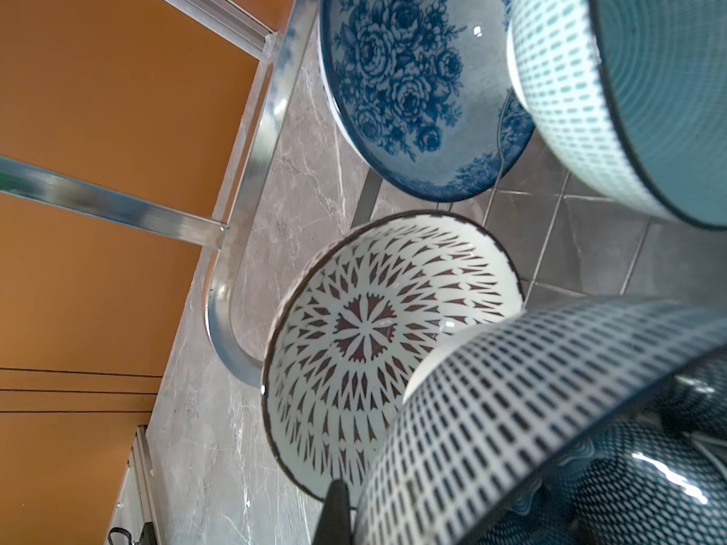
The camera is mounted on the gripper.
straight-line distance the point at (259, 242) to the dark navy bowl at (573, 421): 48.3 cm.
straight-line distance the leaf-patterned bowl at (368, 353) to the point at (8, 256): 66.9 cm.
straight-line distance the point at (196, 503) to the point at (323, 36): 53.0 cm.
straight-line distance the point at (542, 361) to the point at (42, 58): 74.0 cm.
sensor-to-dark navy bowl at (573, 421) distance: 4.9 cm.
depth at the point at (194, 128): 67.5 cm.
